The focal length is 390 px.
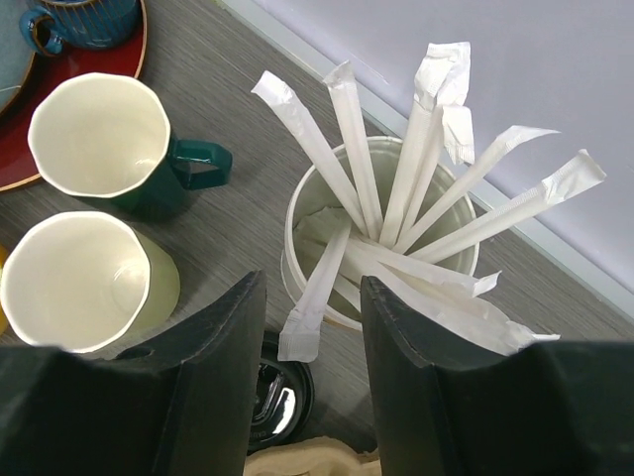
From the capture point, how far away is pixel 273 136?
371 millimetres

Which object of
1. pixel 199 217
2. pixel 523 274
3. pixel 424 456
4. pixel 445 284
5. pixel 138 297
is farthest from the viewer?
pixel 523 274

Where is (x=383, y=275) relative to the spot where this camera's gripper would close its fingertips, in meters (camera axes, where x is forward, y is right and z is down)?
(0.054, 0.037, 0.002)

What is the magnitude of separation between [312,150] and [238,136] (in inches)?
7.52

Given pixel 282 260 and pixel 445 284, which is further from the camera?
pixel 282 260

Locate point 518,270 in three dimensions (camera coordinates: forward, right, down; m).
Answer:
(0.372, 0.193, 0.032)

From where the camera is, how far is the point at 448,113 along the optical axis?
0.18m

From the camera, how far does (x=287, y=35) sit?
411mm

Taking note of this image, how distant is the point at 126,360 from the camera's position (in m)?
0.07

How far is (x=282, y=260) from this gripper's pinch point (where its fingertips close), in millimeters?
193

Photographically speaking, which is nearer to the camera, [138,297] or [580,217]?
[138,297]

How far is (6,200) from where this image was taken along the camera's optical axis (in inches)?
13.10

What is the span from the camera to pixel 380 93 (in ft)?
1.32

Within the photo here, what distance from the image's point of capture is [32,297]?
221 millimetres

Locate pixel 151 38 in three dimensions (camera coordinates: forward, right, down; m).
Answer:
(0.375, -0.164, -0.194)

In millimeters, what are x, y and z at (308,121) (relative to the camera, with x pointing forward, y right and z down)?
(184, -5, -55)

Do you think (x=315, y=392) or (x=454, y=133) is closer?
(x=454, y=133)

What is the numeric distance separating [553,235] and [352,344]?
235 millimetres

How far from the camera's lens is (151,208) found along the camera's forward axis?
286 millimetres

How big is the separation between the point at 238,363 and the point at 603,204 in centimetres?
36.0

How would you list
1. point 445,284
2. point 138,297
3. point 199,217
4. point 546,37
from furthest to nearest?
point 199,217, point 138,297, point 546,37, point 445,284

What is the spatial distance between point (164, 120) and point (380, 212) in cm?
14.8

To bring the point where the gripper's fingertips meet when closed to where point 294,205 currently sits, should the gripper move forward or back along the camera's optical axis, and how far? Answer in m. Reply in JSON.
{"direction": "forward", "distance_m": 0.055}

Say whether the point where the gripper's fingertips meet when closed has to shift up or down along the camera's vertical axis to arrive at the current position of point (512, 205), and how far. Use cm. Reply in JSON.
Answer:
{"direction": "up", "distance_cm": 3.3}

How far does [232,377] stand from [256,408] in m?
0.21

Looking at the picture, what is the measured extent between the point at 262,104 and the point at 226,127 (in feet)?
0.14

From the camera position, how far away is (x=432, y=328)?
9.1cm
